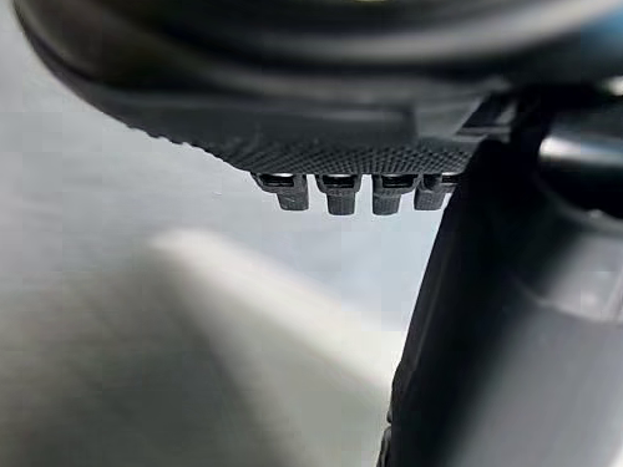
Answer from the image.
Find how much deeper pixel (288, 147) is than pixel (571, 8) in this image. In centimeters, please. about 2.5 cm
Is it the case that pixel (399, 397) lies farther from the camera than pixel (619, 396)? yes
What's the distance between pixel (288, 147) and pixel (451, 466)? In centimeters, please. about 5.8 cm
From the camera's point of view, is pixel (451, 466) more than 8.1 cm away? no
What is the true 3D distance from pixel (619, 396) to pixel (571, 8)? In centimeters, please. about 4.8 cm
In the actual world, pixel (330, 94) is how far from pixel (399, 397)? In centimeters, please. about 5.1 cm
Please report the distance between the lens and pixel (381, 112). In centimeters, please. about 5.1 cm
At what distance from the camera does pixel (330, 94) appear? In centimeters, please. about 5.0 cm
